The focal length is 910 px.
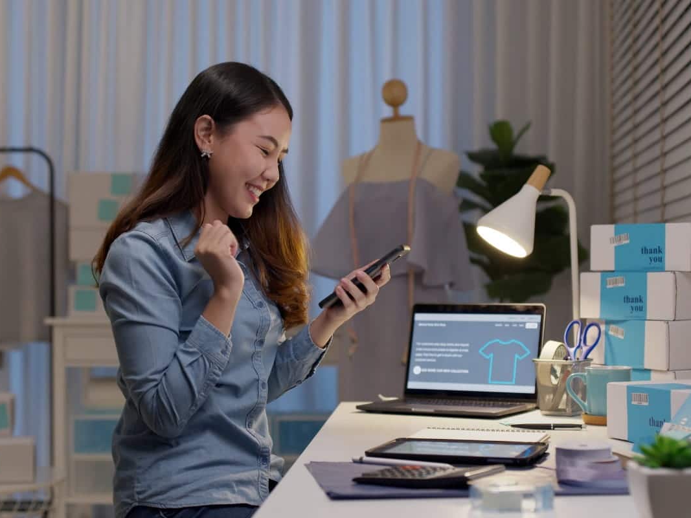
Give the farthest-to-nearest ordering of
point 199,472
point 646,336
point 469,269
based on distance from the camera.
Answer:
point 469,269, point 646,336, point 199,472

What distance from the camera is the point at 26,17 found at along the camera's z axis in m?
4.03

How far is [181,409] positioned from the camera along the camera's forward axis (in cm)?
132

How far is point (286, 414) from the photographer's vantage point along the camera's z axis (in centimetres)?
362

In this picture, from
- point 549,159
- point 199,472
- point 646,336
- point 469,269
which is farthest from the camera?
point 549,159

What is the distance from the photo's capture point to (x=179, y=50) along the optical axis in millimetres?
3977

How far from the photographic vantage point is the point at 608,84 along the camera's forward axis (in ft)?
12.0

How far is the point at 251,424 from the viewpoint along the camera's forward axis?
1.48m

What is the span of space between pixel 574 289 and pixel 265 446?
2.70ft

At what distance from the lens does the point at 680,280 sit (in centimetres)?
161

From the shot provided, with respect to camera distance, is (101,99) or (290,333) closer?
(290,333)

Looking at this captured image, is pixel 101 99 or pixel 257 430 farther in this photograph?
pixel 101 99

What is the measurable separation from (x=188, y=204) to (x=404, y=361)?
5.50 feet

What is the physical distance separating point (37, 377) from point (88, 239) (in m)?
0.84

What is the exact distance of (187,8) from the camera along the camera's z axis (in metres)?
3.97

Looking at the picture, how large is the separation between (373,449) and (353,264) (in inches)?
74.3

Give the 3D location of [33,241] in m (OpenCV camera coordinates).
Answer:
(-1.26, -0.07, 3.65)

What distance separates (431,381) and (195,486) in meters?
0.77

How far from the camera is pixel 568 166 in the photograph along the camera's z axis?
369 centimetres

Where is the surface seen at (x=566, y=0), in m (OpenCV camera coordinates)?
(0.91, -1.06, 3.73)

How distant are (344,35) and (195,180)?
2558 mm

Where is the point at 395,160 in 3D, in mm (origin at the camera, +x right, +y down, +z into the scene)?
(178, -350, 3232)

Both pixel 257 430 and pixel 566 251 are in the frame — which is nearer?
pixel 257 430
